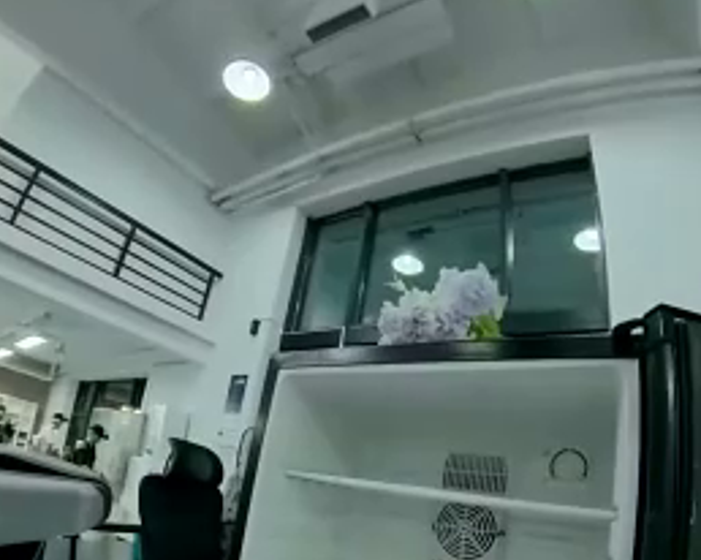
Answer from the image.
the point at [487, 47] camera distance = 3.93 m.
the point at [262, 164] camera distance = 5.80 m.
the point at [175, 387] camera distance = 5.16 m.
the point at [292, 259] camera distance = 5.26 m.
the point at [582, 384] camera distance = 0.32 m.
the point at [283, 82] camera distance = 4.68 m.
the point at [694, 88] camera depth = 3.12 m.
